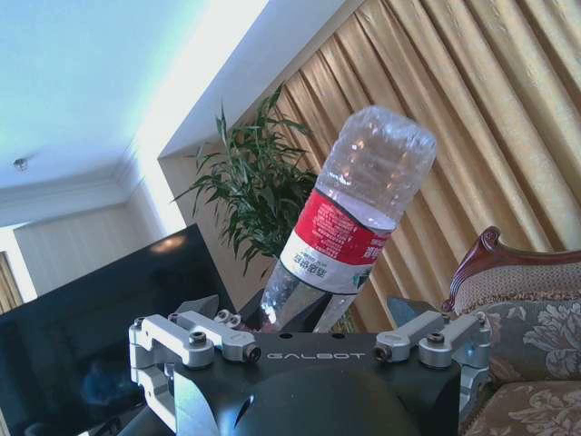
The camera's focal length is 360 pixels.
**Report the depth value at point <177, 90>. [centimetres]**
It's about 228.4 centimetres away.

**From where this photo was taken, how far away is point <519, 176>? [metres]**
Roughly 1.822 metres.

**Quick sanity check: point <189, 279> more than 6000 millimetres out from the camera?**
nope

